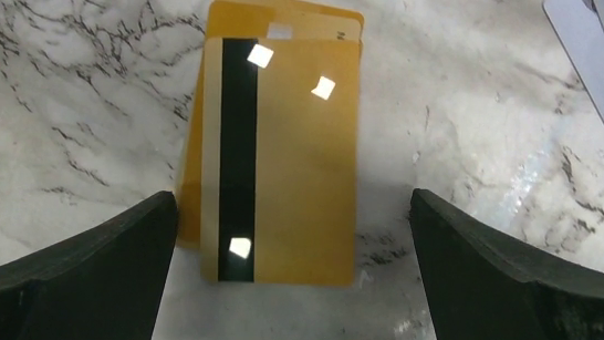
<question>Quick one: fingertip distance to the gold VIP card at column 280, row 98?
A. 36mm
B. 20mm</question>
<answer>A</answer>
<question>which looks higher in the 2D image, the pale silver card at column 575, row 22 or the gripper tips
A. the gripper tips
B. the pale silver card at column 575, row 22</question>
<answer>B</answer>
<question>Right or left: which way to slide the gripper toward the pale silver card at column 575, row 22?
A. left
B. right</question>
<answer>B</answer>
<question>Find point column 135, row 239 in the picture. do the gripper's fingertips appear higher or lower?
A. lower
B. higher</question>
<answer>B</answer>
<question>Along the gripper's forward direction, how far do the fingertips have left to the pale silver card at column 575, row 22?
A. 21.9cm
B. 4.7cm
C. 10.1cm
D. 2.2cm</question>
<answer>B</answer>
